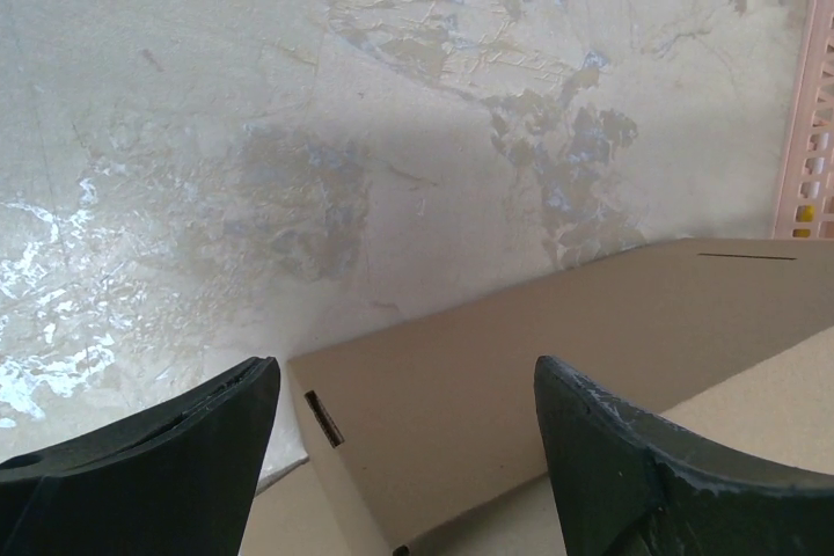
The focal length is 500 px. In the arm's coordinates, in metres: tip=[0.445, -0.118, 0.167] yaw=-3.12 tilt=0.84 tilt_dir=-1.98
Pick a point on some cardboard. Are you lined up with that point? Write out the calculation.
Cardboard: pixel (673, 313)
Where the gripper would land, going straight down: (304, 306)
Error right in the image: about 0.147 m
Error up in the image: about 0.003 m
Image right, in the arm's axes = (cos(yaw), sin(yaw)) = (cos(-3.12), sin(-3.12)) = (-1.000, -0.022)
Image up, in the arm's axes = (-sin(yaw), cos(yaw)) = (0.022, -1.000)
Move = error right * image right + error up * image up = 0.147 * (-1.000, -0.022) + 0.003 * (0.022, -1.000) = (-0.147, -0.006) m
Target = tip + move = (0.445, -0.118) + (-0.147, -0.006) = (0.298, -0.124) m
Length of the move = sqrt((-0.147)^2 + (-0.006)^2) = 0.147 m
Lined up (within 0.02 m)? 0.147 >= 0.02, so no
